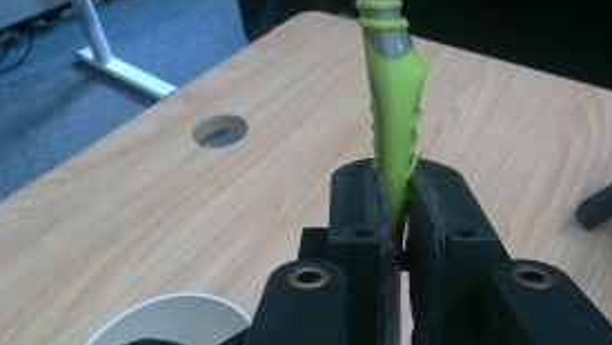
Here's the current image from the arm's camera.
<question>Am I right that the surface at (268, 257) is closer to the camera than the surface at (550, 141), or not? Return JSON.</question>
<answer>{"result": true}</answer>
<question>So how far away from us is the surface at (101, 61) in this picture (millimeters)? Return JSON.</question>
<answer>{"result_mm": 1649}</answer>
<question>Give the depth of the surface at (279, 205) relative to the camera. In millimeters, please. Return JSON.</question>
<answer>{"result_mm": 370}</answer>
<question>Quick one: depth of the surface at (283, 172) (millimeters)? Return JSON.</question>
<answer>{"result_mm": 397}</answer>
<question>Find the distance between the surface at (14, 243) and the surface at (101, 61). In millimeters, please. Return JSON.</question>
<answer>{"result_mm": 1426}</answer>
